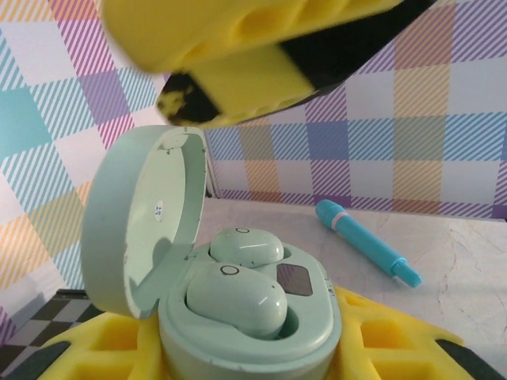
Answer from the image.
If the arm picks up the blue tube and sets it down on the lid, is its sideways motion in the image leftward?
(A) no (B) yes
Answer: B
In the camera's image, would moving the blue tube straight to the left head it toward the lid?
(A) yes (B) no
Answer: A
